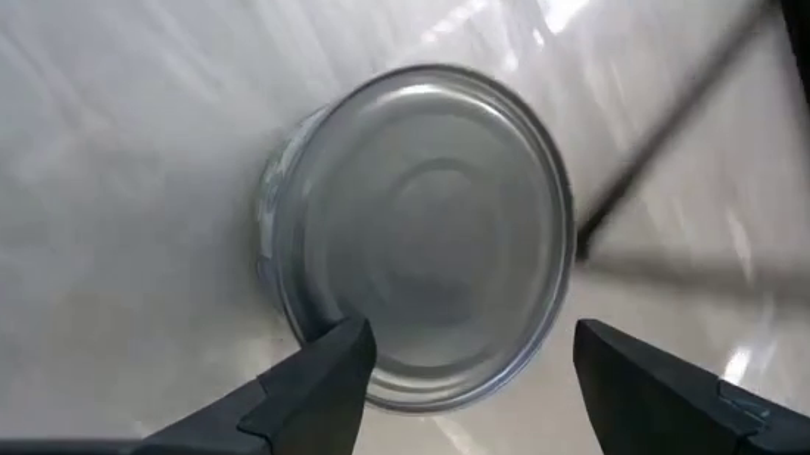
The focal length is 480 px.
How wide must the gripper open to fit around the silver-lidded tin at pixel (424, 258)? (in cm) Around 7.6 cm.
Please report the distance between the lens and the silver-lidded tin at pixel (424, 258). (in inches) Around 4.4 in.
